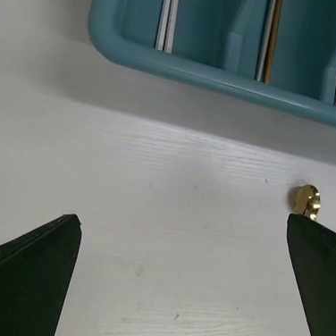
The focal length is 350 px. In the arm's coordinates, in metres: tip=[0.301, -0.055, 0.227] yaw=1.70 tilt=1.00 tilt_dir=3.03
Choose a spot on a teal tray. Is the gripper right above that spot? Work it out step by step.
Teal tray: pixel (202, 71)
Where the gripper would land: (115, 214)
Error right in the image ≈ 0.057 m
Error up in the image ≈ 0.119 m
Image right, in the arm's axes = (cos(yaw), sin(yaw)) = (cos(1.70), sin(1.70)) = (-0.129, 0.992)
Image up, in the arm's axes = (-sin(yaw), cos(yaw)) = (-0.992, -0.129)
Move = error right * image right + error up * image up = 0.057 * (-0.129, 0.992) + 0.119 * (-0.992, -0.129) = (-0.125, 0.041) m
Goal = tip + move = (0.301, -0.055) + (-0.125, 0.041) = (0.176, -0.014) m
Distance to move = sqrt((-0.125)^2 + 0.041^2) = 0.132 m
Lined up (within 0.02 m)? 0.132 >= 0.02, so no
